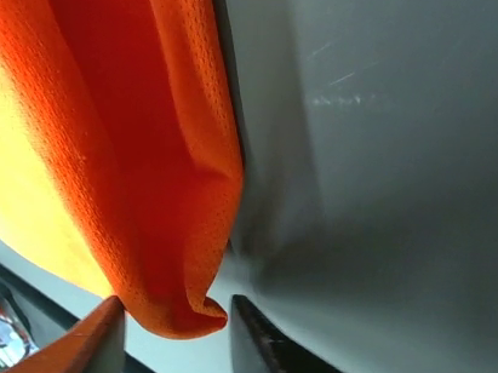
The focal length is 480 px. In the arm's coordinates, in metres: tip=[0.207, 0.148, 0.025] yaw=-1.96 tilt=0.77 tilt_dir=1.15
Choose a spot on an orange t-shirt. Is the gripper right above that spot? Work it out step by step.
Orange t-shirt: at (63, 61)
Going straight down, the gripper lands at: (217, 268)
Error right in the picture ≈ -0.025 m
Error up in the picture ≈ 0.074 m
Picture right, in the arm's axes = (cos(yaw), sin(yaw)) = (cos(-1.96), sin(-1.96)) = (-0.379, -0.925)
Picture up, in the arm's axes = (-sin(yaw), cos(yaw)) = (0.925, -0.379)
Move = error right × picture right + error up × picture up = -0.025 × (-0.379, -0.925) + 0.074 × (0.925, -0.379) = (0.078, -0.005) m
New position = tip + move = (0.207, 0.148) + (0.078, -0.005) = (0.285, 0.143) m
Distance to move = √(0.078² + (-0.005)²) = 0.078 m
Lined up (within 0.02 m)? 0.078 ≥ 0.02, so no
